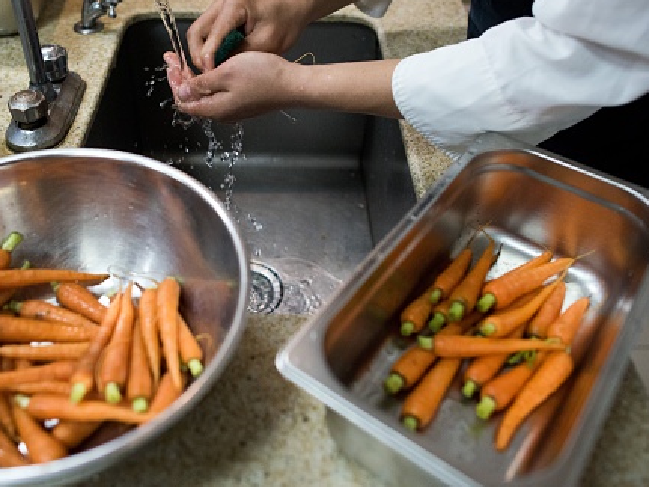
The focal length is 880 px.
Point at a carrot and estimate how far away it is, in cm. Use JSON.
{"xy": [30, 278], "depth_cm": 92.8}
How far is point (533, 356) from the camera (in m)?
0.84
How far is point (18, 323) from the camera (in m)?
0.88
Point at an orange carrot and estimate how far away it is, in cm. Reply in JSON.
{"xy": [481, 346], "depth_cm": 85.3}
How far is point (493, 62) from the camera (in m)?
0.93
